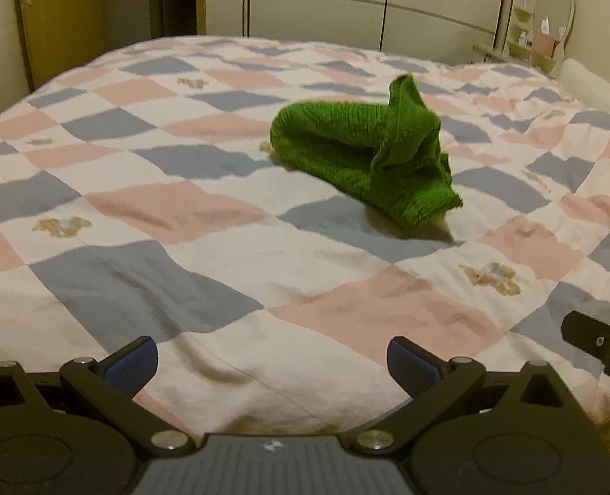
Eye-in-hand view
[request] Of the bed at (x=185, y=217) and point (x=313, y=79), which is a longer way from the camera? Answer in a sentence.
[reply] Point (x=313, y=79) is further.
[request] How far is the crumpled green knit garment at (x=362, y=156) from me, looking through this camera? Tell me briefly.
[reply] Roughly 423 millimeters.
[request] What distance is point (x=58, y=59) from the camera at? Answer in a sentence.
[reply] It's roughly 1510 millimeters from the lens.
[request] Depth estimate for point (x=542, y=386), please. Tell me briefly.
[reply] About 78 millimeters from the camera.
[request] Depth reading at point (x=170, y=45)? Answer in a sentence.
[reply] Point (x=170, y=45) sits about 1114 millimeters away.
